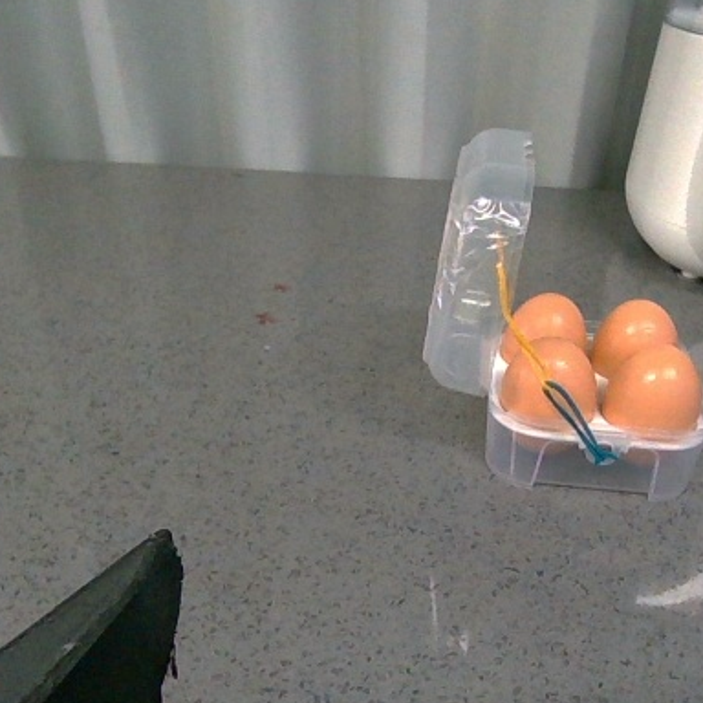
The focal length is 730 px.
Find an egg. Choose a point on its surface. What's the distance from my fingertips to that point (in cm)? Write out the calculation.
Where the fingertips would meet: pixel (476, 558), depth ≈ 10.2 cm
Egg: pixel (656, 389), depth ≈ 30.8 cm
Forward = object depth − fingertip depth = 30.8 − 10.2 = 20.6 cm
Right of the fingertips ≈ 9.4 cm
Down from the fingertips ≈ -2.8 cm
Distance = √(forward² + right² + down²) = √(20.6² + 9.4² + (-2.8)²) = 22.8 cm
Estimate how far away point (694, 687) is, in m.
0.245
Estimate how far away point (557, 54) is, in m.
0.692
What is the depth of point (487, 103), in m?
0.717
